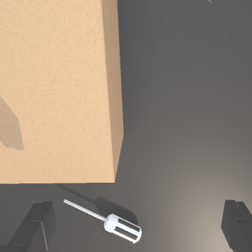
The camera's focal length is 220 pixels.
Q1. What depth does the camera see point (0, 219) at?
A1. 0.283 meters

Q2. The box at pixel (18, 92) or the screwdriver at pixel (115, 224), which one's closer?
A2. the box

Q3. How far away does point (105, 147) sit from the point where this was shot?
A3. 0.143 meters

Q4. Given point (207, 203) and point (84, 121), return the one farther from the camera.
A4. point (207, 203)

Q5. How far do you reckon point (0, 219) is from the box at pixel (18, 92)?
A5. 0.219 meters

